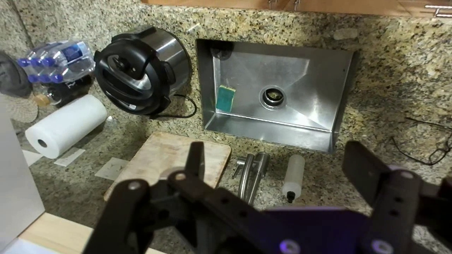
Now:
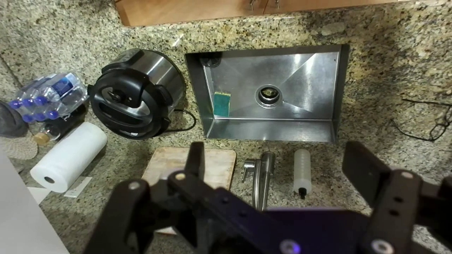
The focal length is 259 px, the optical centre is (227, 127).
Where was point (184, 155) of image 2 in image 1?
[179, 143]
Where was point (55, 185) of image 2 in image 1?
[47, 150]
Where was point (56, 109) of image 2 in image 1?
[62, 74]
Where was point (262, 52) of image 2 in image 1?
[273, 49]
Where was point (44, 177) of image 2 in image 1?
[38, 140]
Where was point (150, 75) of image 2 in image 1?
[159, 52]
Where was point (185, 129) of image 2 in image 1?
[184, 117]
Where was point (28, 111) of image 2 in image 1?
[35, 72]
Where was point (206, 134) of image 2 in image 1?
[204, 125]
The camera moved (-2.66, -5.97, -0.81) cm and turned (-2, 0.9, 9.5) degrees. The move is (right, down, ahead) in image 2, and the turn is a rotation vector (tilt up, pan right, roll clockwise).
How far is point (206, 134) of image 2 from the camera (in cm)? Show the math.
Same point in image 1: (204, 125)
Lens distortion: small
With the camera's turn undone = (204, 125) rotated by (2, -0.9, -9.5) degrees = (199, 120)
Shift in y = 120 - 134 = -14 px
Pixels from centre = 120 - 127 = -7 px
Depth = (focal length * move down - pixels from centre * move ahead) / shift = (259 * (-5.97) - (-7) * (-0.81)) / (-14) = (-1546.23 - 5.67) / (-14) = -1551.9 / (-14) = 110.9 cm
